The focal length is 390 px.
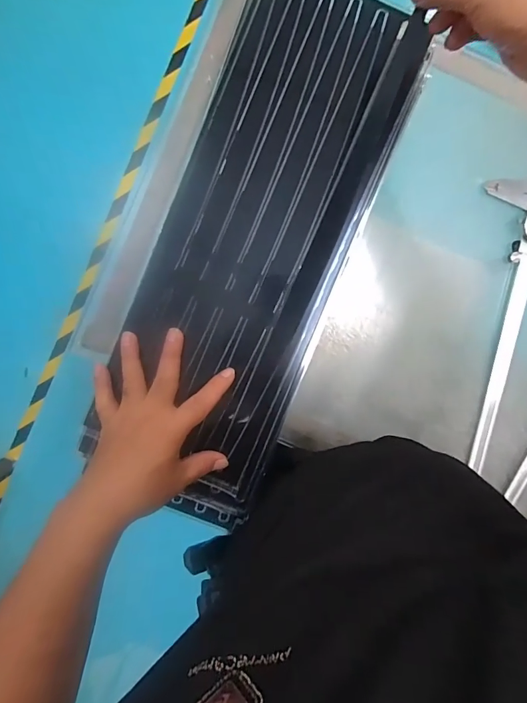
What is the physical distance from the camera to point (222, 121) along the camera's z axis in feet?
1.13

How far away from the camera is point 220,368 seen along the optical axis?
378 mm

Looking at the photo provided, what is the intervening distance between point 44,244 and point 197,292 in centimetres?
161.4

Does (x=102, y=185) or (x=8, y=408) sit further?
(x=102, y=185)

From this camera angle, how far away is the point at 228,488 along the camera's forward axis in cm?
40.0

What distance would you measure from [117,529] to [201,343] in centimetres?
17.0

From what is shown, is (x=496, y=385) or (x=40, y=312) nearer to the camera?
(x=496, y=385)

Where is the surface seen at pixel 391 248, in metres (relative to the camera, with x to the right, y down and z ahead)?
(0.158, -0.129, 0.473)

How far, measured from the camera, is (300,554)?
0.30 metres

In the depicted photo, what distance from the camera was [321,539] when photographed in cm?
30.7

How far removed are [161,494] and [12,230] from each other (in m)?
1.62

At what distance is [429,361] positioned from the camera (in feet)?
1.62

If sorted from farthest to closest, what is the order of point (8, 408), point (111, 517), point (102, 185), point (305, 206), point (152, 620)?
1. point (102, 185)
2. point (8, 408)
3. point (152, 620)
4. point (305, 206)
5. point (111, 517)

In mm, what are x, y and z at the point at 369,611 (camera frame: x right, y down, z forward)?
(55, 135, 217)

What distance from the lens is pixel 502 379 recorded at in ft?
1.59

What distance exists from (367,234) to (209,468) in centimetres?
32.2

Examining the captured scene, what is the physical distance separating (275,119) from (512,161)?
294 millimetres

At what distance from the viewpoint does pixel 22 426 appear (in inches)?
49.41

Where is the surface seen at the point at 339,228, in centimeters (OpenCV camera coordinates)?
(7.2, -11.8, 36.3)

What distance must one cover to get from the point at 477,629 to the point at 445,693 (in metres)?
0.03

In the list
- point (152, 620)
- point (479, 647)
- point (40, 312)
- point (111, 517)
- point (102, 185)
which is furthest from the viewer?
point (102, 185)

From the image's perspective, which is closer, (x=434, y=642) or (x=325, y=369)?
(x=434, y=642)

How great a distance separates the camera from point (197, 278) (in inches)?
14.54
